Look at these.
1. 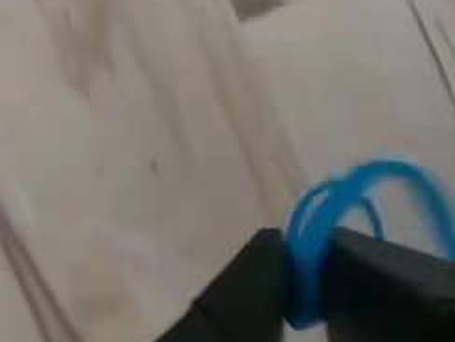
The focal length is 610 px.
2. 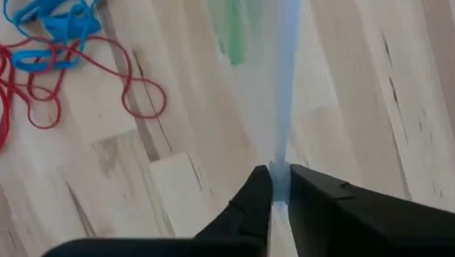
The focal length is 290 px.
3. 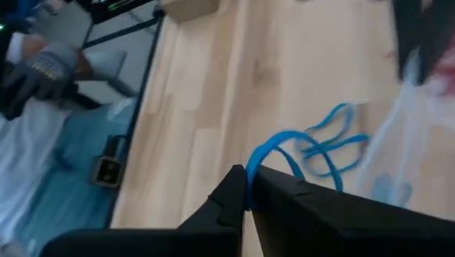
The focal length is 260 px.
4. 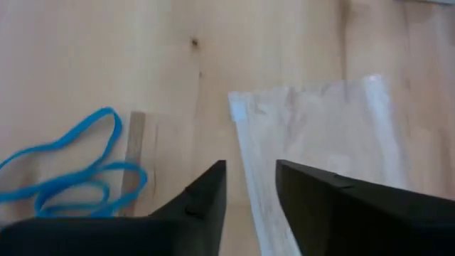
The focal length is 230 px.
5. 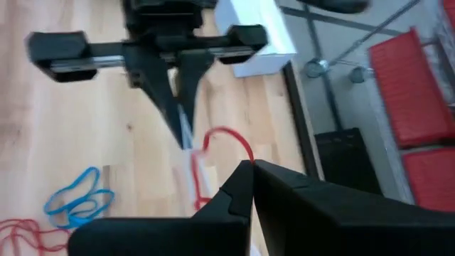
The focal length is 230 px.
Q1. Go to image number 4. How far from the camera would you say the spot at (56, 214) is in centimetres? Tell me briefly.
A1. The spot at (56, 214) sits about 13 cm away.

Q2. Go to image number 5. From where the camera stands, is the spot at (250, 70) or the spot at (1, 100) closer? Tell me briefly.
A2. The spot at (1, 100).

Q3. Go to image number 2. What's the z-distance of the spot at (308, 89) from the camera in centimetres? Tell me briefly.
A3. I'd say 25 cm.

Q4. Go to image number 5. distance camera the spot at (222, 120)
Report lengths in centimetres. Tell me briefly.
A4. Roughly 43 cm.

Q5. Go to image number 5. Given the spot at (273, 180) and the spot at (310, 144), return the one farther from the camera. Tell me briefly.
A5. The spot at (310, 144) is further.

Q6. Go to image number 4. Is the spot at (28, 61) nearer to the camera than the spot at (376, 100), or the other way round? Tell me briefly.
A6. The spot at (28, 61) is nearer the lens.

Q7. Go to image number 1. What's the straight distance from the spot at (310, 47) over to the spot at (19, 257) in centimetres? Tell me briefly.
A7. My estimate is 8 cm.

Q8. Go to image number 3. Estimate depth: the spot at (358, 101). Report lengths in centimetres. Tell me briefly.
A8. It's roughly 30 cm from the lens.

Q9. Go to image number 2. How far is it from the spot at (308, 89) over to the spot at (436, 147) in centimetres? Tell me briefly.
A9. About 14 cm.

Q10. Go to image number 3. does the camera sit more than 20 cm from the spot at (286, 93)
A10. Yes

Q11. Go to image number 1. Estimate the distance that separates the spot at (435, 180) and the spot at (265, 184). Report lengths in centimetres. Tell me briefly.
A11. It comes to 4 cm.

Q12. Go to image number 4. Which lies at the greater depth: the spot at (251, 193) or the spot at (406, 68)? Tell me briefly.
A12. That would be the spot at (406, 68).

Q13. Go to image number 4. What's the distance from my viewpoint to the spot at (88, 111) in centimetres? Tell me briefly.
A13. It's roughly 15 cm from the lens.

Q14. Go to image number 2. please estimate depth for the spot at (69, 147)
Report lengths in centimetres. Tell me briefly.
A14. 25 cm.

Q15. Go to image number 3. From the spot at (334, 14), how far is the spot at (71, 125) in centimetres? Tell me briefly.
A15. Close to 67 cm.

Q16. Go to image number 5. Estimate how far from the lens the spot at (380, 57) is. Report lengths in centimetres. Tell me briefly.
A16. Estimated at 118 cm.

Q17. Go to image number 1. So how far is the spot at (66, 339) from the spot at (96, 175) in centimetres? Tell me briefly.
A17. Somewhere around 4 cm.

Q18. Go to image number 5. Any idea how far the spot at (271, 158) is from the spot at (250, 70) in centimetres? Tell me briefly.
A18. Estimated: 18 cm.

